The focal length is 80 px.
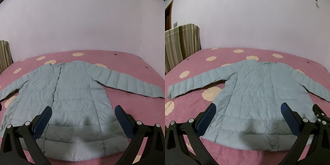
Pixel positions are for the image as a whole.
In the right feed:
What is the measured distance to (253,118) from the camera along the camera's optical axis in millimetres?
234

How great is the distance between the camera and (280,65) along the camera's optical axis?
0.532 meters

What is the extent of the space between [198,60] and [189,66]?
12.5 centimetres

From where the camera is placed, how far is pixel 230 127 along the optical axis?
0.205 m

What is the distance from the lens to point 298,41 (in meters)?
0.673

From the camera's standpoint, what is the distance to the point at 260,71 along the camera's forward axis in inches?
18.26

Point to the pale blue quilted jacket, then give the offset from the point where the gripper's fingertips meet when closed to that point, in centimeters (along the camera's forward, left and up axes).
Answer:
[255, 91], offset (20.0, -3.0, -0.2)

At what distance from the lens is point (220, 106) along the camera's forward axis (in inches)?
10.17

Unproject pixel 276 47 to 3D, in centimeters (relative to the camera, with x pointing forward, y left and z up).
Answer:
(80.1, -34.1, 40.5)

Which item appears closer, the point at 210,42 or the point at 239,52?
the point at 239,52

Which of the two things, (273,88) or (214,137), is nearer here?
(214,137)

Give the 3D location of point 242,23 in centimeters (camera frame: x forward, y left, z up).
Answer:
(69.7, 5.7, 66.9)

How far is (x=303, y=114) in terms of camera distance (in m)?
0.237

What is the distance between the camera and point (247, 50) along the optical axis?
798 mm

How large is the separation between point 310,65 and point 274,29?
55.4 cm

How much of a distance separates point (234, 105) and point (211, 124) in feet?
0.360

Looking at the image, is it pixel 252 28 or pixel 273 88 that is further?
pixel 252 28

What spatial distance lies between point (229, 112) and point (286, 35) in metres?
0.911

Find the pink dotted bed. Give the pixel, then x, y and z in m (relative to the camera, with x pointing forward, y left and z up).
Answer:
(189,66), at (0.557, 0.537, 0.151)
